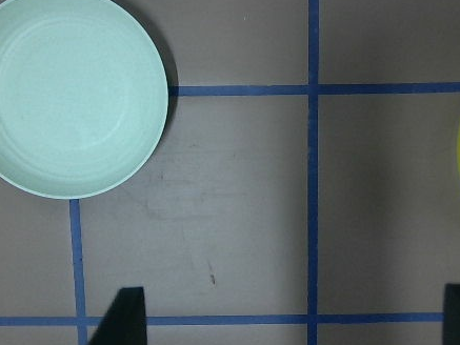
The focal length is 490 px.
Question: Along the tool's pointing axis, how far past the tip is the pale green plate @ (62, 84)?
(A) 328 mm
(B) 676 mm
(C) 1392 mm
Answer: (A)

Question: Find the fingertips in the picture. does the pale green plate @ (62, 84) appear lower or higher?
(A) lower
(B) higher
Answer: (B)

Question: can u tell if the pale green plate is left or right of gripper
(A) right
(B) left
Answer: (B)

